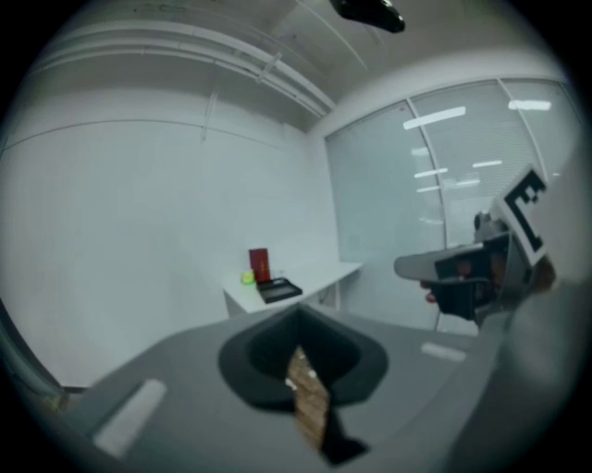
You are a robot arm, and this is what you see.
Between the surface at (307,263) and the surface at (392,280), the nearer to the camera turns out to be the surface at (392,280).
Between the surface at (408,227) and the surface at (298,132), the nearer to the camera turns out to be the surface at (408,227).
Between the surface at (312,206) and the surface at (349,196), the nearer to the camera turns out to be the surface at (349,196).
From where the picture was taken, the surface at (304,127) is about 1.80 meters away.
Measured in 3D, the distance from the surface at (349,196) to the surface at (392,280) is 0.98 meters.
